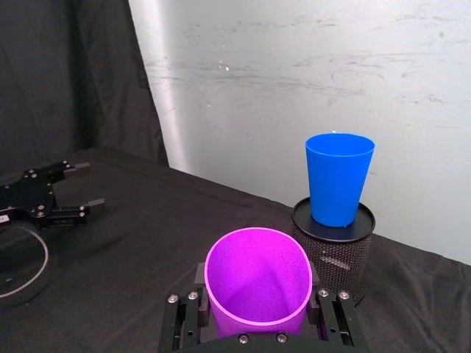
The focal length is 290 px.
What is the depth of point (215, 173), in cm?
103.5
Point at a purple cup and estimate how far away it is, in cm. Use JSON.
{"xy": [257, 268], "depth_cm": 16.8}
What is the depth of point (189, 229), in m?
0.462
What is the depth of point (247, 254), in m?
0.165
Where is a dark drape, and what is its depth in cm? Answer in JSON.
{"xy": [76, 92], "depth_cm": 78.9}
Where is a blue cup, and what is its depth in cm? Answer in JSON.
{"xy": [339, 157], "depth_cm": 24.9}
